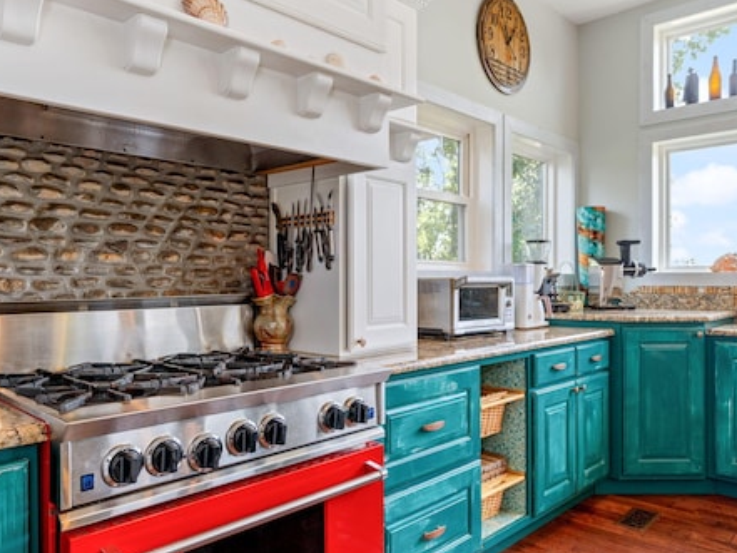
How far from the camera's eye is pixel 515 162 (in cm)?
402

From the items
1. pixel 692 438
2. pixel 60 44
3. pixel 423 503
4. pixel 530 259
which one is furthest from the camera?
pixel 530 259

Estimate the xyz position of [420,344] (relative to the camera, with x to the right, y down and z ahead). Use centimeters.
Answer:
(22, 29, 258)

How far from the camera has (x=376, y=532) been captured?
1776mm

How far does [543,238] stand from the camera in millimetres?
4244

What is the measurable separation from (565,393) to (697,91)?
240 centimetres

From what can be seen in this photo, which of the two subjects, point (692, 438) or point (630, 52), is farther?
point (630, 52)

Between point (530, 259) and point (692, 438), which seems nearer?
point (692, 438)

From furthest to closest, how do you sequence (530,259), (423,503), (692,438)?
(530,259), (692,438), (423,503)

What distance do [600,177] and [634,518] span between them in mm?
2363

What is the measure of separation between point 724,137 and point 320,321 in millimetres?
3178

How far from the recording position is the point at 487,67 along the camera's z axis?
349 centimetres

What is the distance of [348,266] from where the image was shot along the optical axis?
212cm

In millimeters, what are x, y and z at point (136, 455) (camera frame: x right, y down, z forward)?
(-471, 362, 1201)

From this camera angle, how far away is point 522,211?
159 inches

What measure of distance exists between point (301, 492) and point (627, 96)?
380 centimetres

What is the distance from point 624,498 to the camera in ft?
10.7

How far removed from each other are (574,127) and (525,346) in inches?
94.4

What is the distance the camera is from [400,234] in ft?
7.69

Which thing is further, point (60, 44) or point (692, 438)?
point (692, 438)

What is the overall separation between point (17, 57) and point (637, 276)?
148 inches

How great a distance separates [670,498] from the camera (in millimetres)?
3280

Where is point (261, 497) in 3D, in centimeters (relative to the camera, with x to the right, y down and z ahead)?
(-26, 53, 143)
